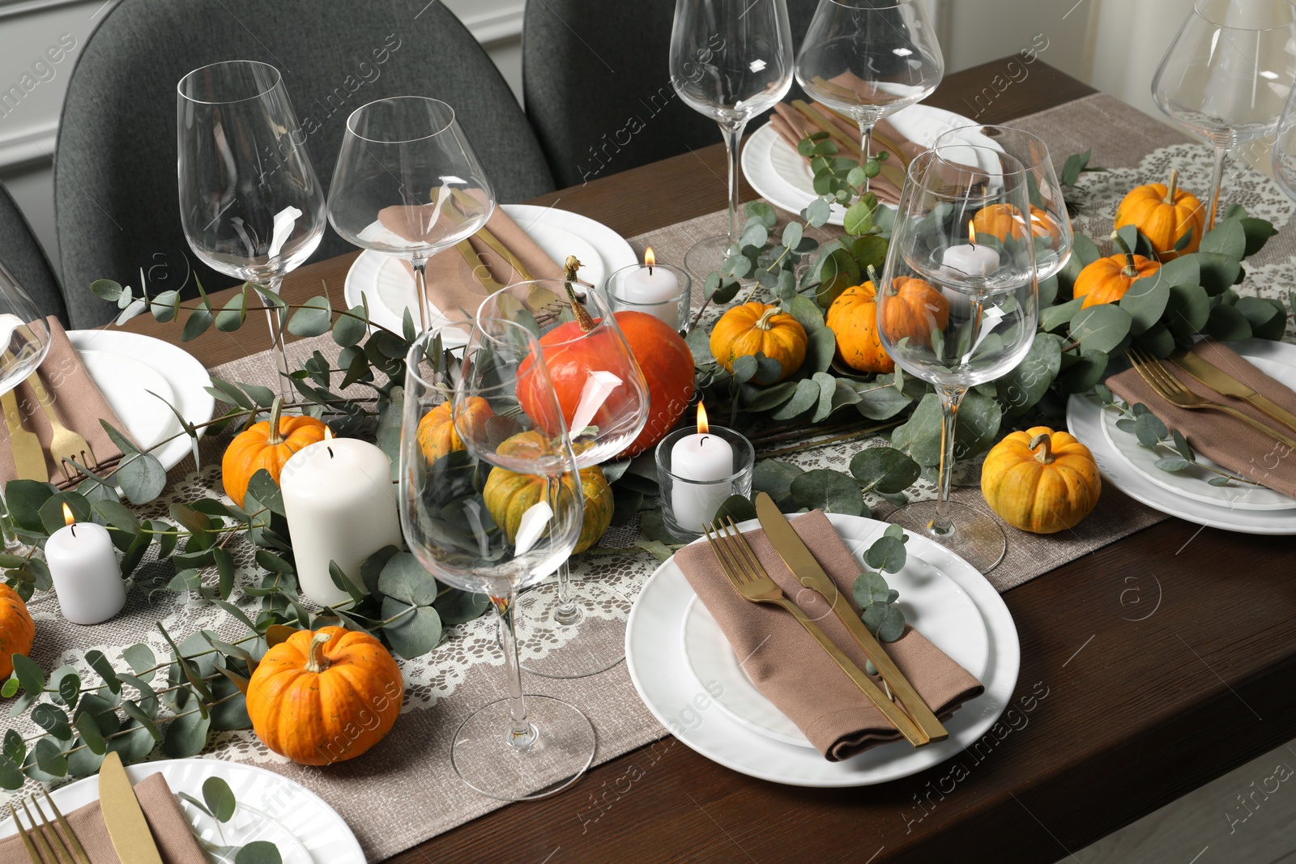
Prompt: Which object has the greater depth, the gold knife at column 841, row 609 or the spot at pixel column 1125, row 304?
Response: The spot at pixel column 1125, row 304, by depth.

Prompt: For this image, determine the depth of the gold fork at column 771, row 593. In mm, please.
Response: Maybe 1127mm.

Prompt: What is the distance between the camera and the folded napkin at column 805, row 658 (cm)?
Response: Somewhere near 108.9cm.

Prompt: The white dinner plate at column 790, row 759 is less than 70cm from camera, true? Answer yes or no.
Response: no

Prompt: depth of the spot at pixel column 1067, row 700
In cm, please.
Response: 109.9cm.

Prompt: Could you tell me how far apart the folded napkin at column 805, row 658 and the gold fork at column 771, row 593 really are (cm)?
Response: That's roughly 5.6cm.

